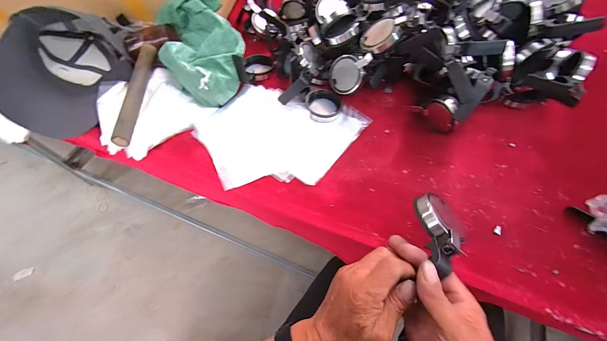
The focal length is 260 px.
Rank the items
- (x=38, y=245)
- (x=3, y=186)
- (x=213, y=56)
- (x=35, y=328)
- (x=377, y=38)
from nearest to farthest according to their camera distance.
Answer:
(x=377, y=38)
(x=213, y=56)
(x=35, y=328)
(x=38, y=245)
(x=3, y=186)

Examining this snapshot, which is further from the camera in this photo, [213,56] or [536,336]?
[536,336]

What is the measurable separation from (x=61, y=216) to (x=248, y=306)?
3.145 ft

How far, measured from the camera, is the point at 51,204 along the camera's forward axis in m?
1.217

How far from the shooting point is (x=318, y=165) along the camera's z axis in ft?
1.492

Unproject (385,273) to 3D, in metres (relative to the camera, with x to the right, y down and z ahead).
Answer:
(0.084, 0.106, 0.269)

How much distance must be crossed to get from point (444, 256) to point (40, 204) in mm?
1662

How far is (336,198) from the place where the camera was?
42.3 centimetres

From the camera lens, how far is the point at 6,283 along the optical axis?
991mm

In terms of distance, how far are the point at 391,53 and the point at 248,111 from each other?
0.287 meters

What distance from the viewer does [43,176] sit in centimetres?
128.0

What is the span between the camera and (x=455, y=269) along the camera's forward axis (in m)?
0.372

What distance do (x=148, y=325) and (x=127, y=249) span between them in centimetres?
32.1

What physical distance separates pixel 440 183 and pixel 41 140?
144.8 cm

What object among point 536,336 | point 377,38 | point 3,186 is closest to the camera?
point 377,38

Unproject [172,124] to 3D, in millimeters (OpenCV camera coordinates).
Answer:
(-245, -87, 489)

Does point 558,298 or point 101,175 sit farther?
point 101,175

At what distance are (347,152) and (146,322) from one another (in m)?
1.012

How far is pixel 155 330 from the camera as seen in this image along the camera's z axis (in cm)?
95.6

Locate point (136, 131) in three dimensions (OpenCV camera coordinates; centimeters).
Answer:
(-29.6, -7.0, 46.5)

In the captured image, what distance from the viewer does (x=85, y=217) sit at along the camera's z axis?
1147mm

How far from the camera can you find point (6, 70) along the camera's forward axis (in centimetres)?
44.9

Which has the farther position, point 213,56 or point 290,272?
point 290,272
